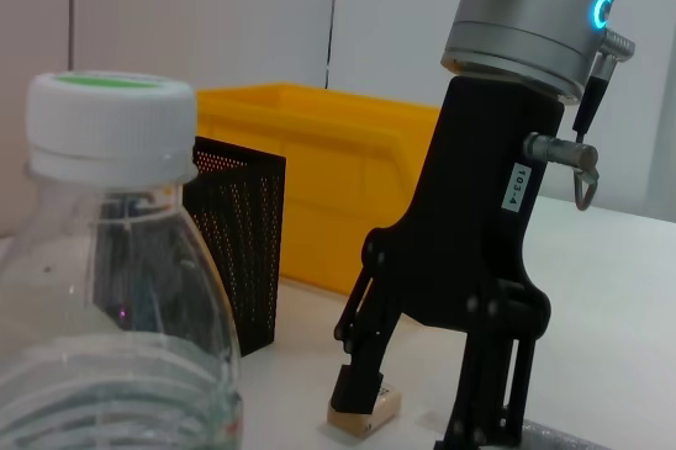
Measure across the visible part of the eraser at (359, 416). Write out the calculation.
Real size ≈ 3.4 cm
Opposite edges: (334, 427), (400, 401)
Size in pixels = √((400 - 334)² + (427 - 401)²) = 71 px
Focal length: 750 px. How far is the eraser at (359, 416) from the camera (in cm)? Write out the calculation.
Distance from the camera = focal length · real size / size in pixels = 750 · 3.4 / 71 = 35.9 cm
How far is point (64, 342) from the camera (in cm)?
14.3
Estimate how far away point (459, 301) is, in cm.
28.8
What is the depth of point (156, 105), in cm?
14.2
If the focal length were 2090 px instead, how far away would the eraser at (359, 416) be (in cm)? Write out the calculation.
Distance from the camera = focal length · real size / size in pixels = 2090 · 3.4 / 71 = 100.1 cm
